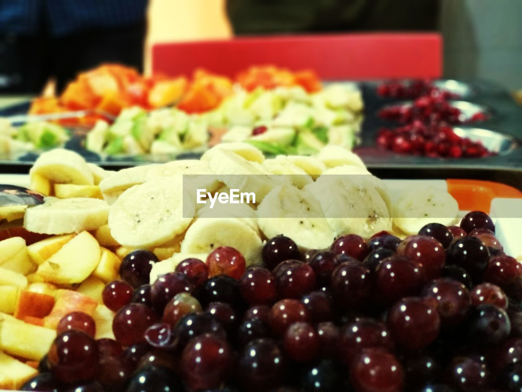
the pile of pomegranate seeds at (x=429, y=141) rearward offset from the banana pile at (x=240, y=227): 7 inches
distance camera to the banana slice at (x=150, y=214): 15 inches
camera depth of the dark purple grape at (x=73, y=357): 12 inches
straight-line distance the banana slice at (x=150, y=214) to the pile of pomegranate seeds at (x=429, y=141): 9 inches
